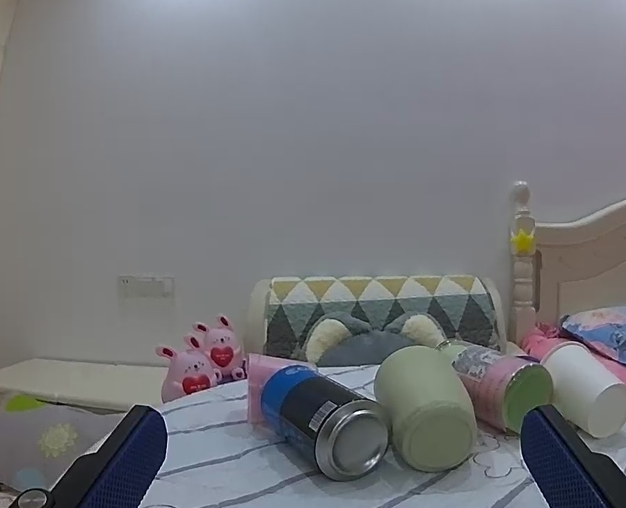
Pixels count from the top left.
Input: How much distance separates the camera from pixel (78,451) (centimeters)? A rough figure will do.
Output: 85 centimeters.
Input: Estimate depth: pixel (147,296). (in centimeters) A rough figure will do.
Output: 145 centimeters.
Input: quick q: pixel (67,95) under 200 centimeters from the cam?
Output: Yes.
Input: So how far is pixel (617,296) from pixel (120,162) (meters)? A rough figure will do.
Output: 1.84 meters.
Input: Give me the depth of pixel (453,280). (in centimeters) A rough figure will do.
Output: 124 centimeters.
